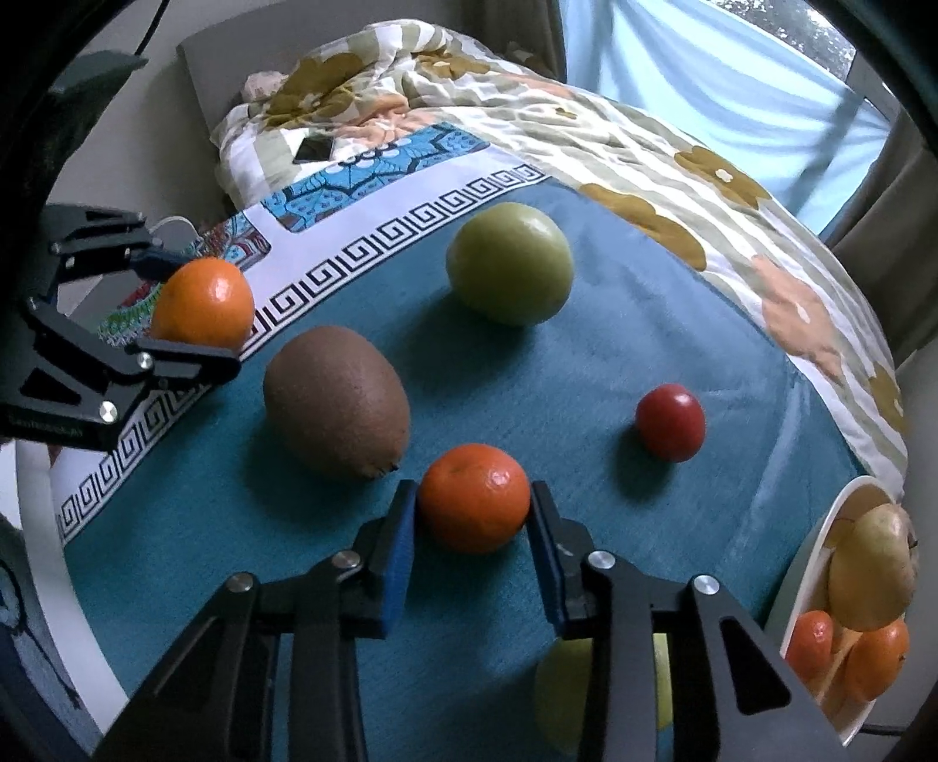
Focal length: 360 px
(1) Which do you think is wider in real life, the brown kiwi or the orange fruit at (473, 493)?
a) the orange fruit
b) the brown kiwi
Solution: b
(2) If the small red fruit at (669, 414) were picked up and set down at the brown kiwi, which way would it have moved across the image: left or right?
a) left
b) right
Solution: a
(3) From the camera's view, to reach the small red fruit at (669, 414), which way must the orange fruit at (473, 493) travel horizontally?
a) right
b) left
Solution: a
